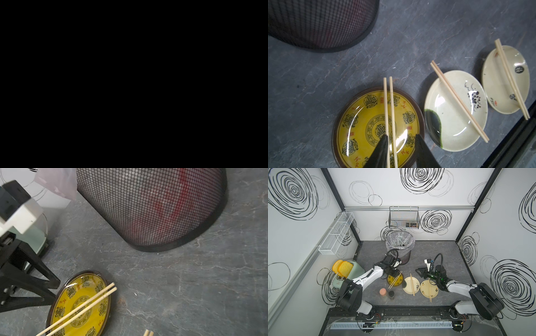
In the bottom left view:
The spot at (146, 213) sits 23.0 cm from the camera.
The spot at (120, 191) sits 20.3 cm from the camera.
The spot at (162, 203) sits 22.1 cm from the camera.
The spot at (166, 226) sits 25.1 cm from the camera.
The spot at (89, 329) sits 26.8 cm from the camera.
The spot at (112, 322) sits 26.2 cm from the camera.
The spot at (249, 315) is at a depth of 20.0 cm.
Measured point to point, the spot at (89, 329) and the spot at (112, 322) are 4.1 cm apart.
